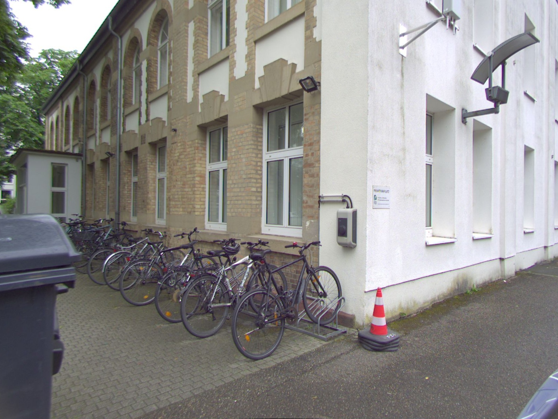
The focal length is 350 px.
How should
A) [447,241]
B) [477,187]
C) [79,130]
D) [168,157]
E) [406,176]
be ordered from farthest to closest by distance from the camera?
1. [79,130]
2. [168,157]
3. [477,187]
4. [447,241]
5. [406,176]

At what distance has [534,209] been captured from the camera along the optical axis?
32.9 ft

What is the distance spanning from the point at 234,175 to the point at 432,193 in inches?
146

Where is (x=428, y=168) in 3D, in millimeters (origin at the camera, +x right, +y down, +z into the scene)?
(2852, -746, 6560)

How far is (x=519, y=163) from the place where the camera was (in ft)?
29.0

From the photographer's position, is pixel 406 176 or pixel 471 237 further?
pixel 471 237

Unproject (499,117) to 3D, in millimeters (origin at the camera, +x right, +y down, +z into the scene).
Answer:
(4953, -1981, 7707)

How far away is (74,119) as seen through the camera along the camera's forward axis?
17547 millimetres

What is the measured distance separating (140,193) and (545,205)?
12446mm

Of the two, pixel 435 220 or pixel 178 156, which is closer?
pixel 435 220

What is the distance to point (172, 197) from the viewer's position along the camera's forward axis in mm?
8545

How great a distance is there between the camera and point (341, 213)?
4456mm

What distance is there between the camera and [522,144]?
8.94m

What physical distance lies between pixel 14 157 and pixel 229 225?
15197 millimetres

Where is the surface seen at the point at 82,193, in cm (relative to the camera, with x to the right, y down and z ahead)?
(-873, -67, 1543)

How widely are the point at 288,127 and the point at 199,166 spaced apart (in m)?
2.44

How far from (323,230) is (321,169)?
0.83m

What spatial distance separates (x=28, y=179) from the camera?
47.1ft

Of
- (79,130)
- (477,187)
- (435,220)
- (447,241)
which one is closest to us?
(447,241)

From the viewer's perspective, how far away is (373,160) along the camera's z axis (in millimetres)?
4423

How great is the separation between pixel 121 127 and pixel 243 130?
721 centimetres

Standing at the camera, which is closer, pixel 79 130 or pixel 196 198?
pixel 196 198

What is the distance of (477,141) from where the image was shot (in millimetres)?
7707
